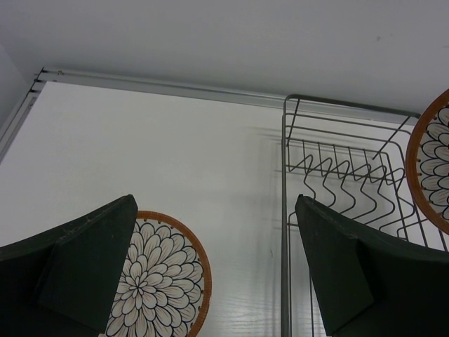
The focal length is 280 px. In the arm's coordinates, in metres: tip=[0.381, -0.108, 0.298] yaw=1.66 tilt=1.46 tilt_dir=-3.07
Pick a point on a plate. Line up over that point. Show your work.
Plate: at (428, 149)
Where the gripper would land: (196, 292)
Offset right in the image ≈ 0.311 m
Offset up in the image ≈ 0.164 m
Image right, in the arm's axes = (cos(yaw), sin(yaw)) = (cos(1.66), sin(1.66)) = (-0.089, 0.996)
Image up, in the arm's axes = (-sin(yaw), cos(yaw)) = (-0.996, -0.089)
Move = offset right × image right + offset up × image up = 0.311 × (-0.089, 0.996) + 0.164 × (-0.996, -0.089) = (-0.191, 0.295) m
Goal = tip + move = (0.381, -0.108) + (-0.191, 0.295) = (0.190, 0.187) m
Distance to move = √((-0.191)² + 0.295²) = 0.351 m
Lined up before moving (within 0.02 m)? 0.351 ≥ 0.02, so no
